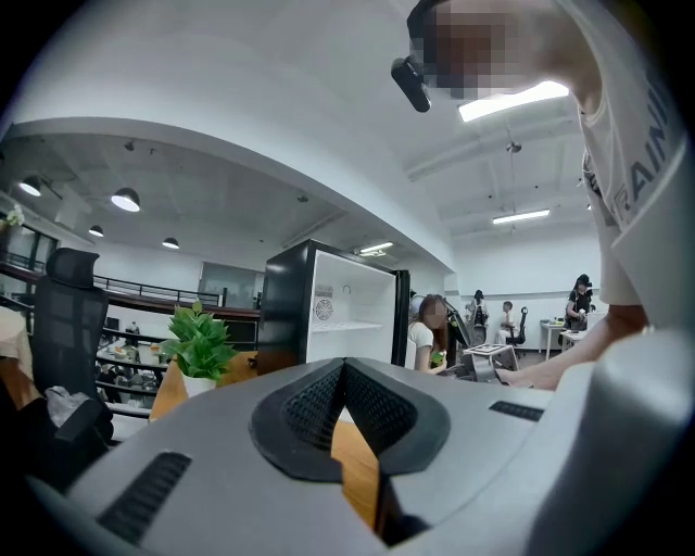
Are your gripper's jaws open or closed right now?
The jaws look closed, with their tips meeting.

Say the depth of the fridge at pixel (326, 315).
63.8cm

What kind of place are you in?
A large indoor office or workshop.

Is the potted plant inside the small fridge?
No, it's outside it.

